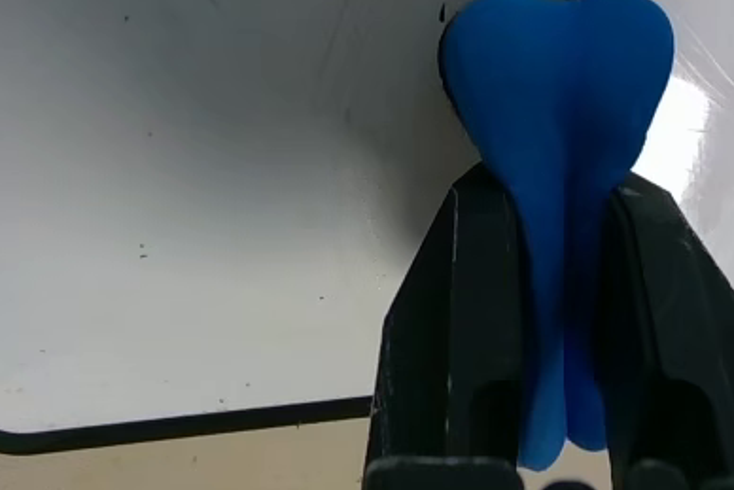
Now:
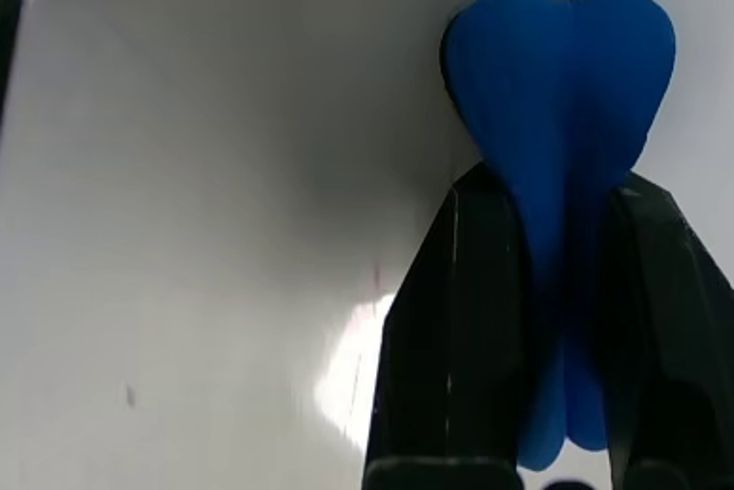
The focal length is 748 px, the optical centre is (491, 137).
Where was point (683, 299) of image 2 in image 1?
on the gripper
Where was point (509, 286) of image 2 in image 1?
on the gripper
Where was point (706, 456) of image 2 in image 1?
on the gripper
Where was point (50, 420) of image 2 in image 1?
out of view
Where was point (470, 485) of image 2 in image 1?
on the gripper
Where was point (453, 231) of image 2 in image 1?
on the gripper
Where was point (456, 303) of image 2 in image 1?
on the gripper
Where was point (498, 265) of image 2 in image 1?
on the gripper
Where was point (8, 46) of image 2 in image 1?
out of view
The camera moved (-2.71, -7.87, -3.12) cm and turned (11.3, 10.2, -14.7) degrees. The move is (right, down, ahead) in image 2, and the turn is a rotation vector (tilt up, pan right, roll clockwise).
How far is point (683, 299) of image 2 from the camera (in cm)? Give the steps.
Same point in image 1: it moves with the camera, so can't triangulate
Depth ≈ 8.8 cm
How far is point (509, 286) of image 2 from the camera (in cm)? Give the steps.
Same point in image 1: it moves with the camera, so can't triangulate
Depth ≈ 8.9 cm
